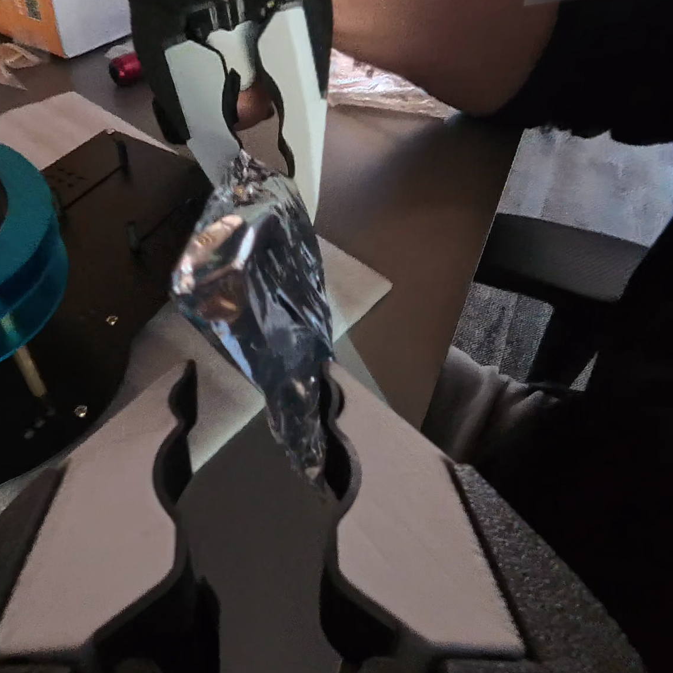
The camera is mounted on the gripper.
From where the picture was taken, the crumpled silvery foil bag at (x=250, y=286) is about 13.7 centimeters away.
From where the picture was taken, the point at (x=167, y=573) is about 6.3 centimeters away.
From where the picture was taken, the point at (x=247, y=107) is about 29.6 centimeters away.
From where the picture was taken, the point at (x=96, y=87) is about 40.8 centimeters away.
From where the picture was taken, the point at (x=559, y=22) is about 39.9 centimeters away.
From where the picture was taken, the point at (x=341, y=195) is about 37.1 centimeters away.
